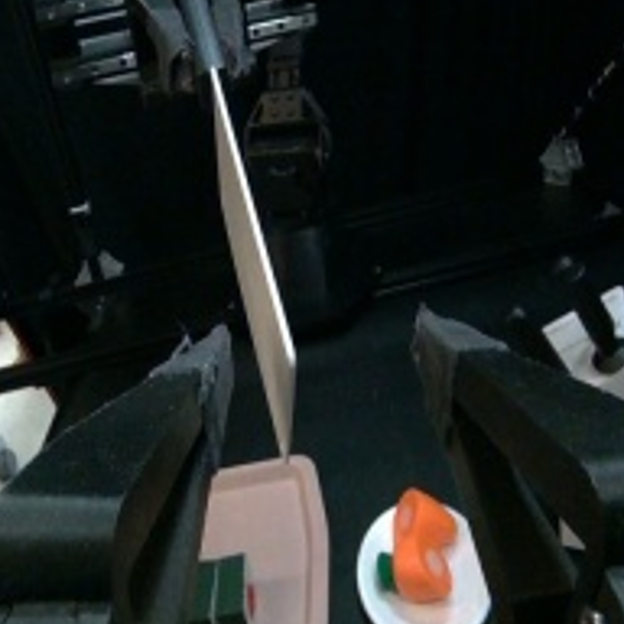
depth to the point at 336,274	631mm.
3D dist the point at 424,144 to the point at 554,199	202mm.
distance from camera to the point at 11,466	1750mm.
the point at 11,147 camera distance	755mm.
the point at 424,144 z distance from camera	789mm.
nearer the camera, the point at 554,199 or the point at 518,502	The point at 518,502.
